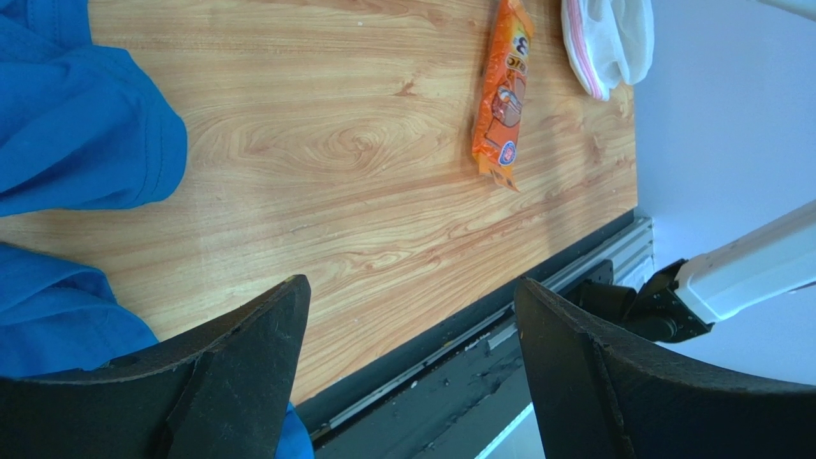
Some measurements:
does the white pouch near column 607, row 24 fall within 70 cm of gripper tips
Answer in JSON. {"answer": true}
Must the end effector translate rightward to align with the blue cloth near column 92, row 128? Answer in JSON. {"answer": false}
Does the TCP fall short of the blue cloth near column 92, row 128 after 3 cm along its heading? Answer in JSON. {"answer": true}
